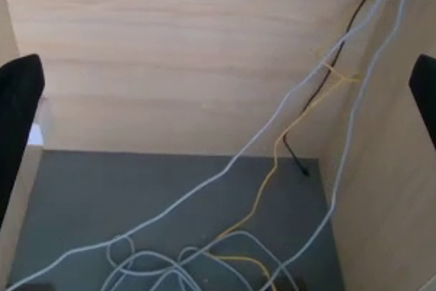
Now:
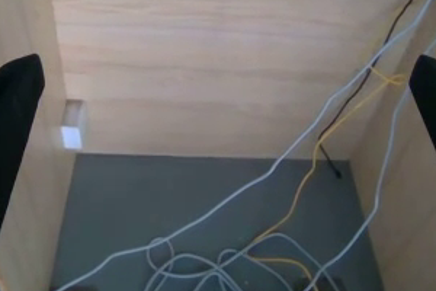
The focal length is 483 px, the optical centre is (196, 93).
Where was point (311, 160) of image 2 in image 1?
[273, 158]
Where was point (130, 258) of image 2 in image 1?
[89, 254]
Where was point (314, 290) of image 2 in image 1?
[272, 288]
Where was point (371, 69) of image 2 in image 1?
[328, 66]
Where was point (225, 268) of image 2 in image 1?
[185, 266]
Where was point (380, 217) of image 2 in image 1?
[339, 215]
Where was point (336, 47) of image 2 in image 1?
[295, 44]
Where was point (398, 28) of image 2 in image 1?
[356, 25]
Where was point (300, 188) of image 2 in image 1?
[265, 186]
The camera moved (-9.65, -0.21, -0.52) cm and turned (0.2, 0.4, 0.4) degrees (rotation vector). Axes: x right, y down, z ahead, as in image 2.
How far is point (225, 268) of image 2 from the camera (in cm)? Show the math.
Match in image 1: (185, 266)
Lens distortion: small
With the camera's turn undone = (185, 266) rotated by (-0.2, -0.4, -0.4) degrees = (183, 268)
Shift in x = 183 - 225 = -42 px
Pixels from centre = 183 - 196 = -13 px
Depth = (focal length * move right - pixels from centre * move ahead) / shift = (483 * (-9.65) - (-13) * (-0.52)) / (-42) = (-4660.95 - 6.76) / (-42) = -4667.71 / (-42) = 111.1 cm
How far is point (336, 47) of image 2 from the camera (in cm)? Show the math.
Match in image 1: (295, 44)
Lens distortion: small
With the camera's turn undone = (295, 44) rotated by (-0.2, -0.4, -0.4) degrees = (291, 45)
Shift in x = 291 - 336 = -45 px
Pixels from centre = 291 - 196 = 95 px
Depth = (focal length * move right - pixels from centre * move ahead) / shift = (483 * (-9.65) - 95 * (-0.52)) / (-45) = (-4660.95 - (-49.4)) / (-45) = -4611.55 / (-45) = 102.5 cm
